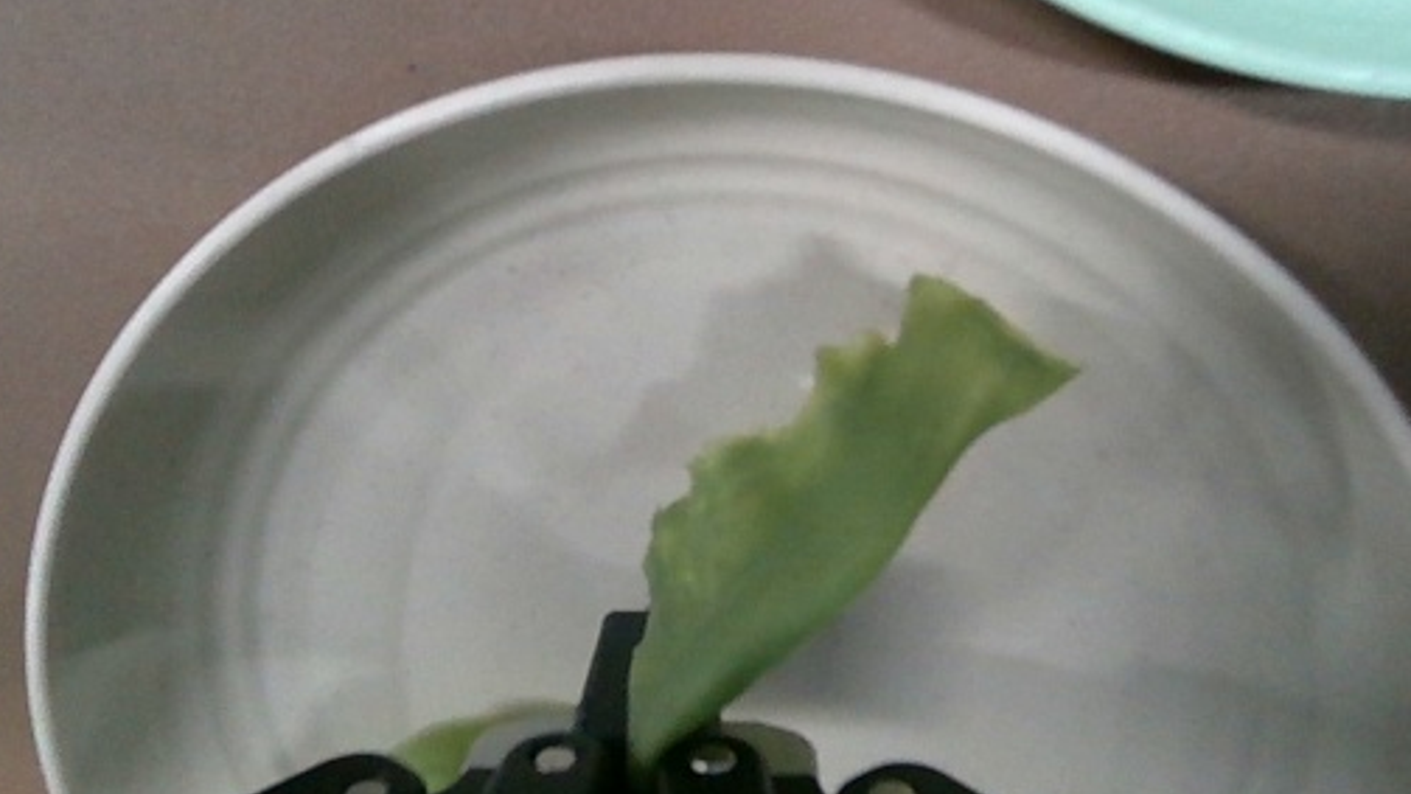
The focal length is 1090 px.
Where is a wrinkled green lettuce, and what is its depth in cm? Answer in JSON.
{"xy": [834, 489], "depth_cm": 13.7}
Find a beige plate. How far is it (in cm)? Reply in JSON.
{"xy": [360, 433], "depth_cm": 15.6}
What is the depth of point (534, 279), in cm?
14.6
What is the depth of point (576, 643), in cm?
16.4
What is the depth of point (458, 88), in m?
0.15
